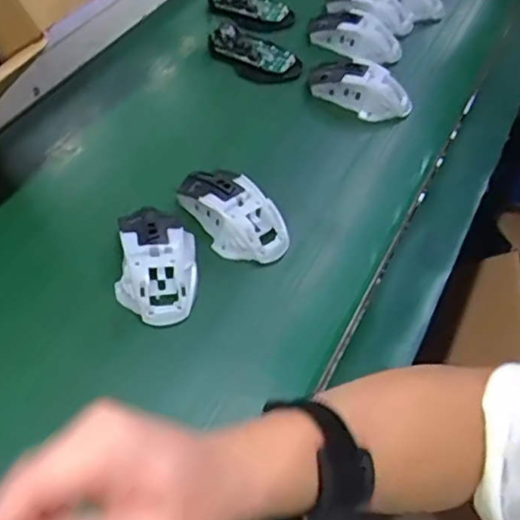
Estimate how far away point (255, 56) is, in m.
0.691
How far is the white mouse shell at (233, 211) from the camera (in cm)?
53.3
